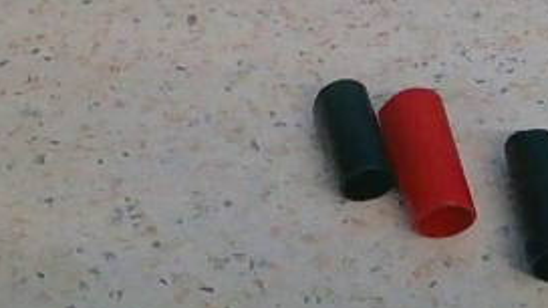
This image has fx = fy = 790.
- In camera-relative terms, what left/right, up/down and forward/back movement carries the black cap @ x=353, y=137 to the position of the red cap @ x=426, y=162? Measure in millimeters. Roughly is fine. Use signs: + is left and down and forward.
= [-17, 5, -8]
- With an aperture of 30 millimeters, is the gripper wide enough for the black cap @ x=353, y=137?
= Yes.
